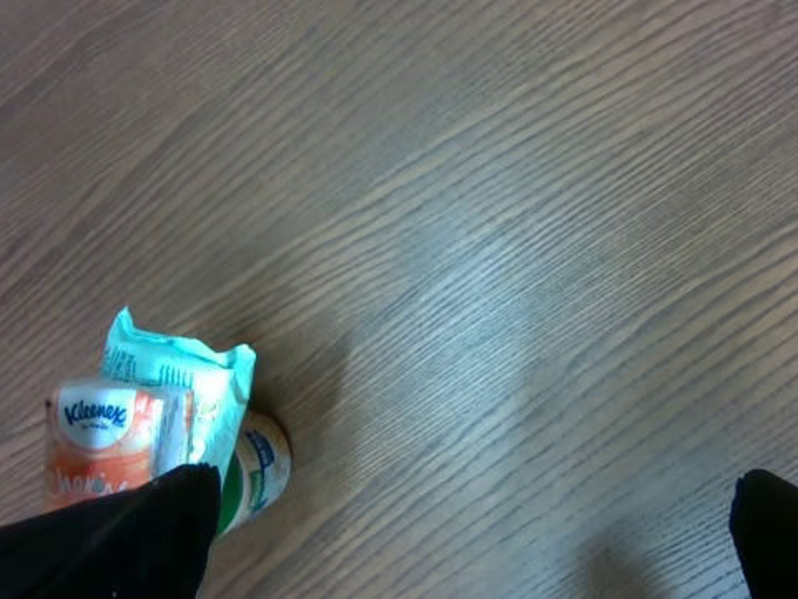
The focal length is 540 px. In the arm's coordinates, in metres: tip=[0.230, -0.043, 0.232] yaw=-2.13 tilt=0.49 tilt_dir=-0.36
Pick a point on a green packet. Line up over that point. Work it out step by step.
Green packet: at (152, 358)
Where the gripper would land: (522, 373)
Error right in the image ≈ -0.170 m
Error up in the image ≈ 0.014 m
Image right, in the arm's axes = (cos(yaw), sin(yaw)) = (cos(-2.13), sin(-2.13)) = (-0.531, -0.848)
Image up, in the arm's axes = (-sin(yaw), cos(yaw)) = (0.848, -0.531)
Move = error right × image right + error up × image up = -0.170 × (-0.531, -0.848) + 0.014 × (0.848, -0.531) = (0.102, 0.137) m
Target = tip + move = (0.230, -0.043) + (0.102, 0.137) = (0.332, 0.094) m
Distance to move = √(0.102² + 0.137²) = 0.171 m
Already lined up (within 0.02 m)? 0.171 ≥ 0.02, so no
